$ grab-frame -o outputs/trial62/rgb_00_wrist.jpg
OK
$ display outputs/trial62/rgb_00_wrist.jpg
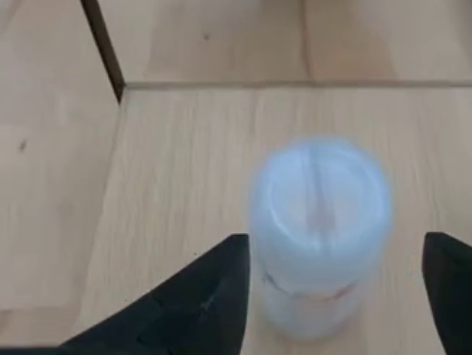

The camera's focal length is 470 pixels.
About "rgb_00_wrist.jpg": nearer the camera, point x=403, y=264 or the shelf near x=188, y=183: point x=403, y=264
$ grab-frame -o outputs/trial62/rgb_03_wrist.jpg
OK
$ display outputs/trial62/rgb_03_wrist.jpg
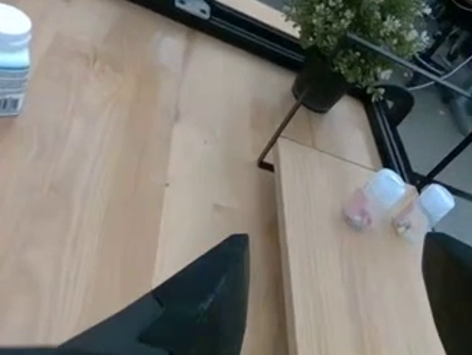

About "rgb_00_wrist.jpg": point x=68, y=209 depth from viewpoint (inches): 8.9
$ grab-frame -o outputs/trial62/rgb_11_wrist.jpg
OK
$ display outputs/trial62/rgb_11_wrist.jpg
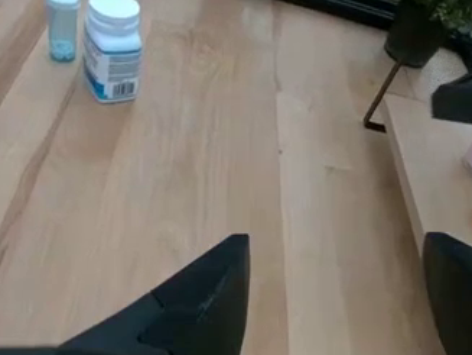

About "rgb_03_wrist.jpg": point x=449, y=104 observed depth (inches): 124.5
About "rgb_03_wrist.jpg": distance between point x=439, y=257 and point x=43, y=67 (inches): 18.5
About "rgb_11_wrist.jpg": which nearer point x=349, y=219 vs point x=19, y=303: point x=19, y=303
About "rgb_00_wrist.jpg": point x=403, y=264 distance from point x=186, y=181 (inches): 3.2
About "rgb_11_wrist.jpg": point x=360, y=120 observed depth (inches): 19.8
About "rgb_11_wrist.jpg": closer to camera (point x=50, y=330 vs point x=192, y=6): point x=50, y=330
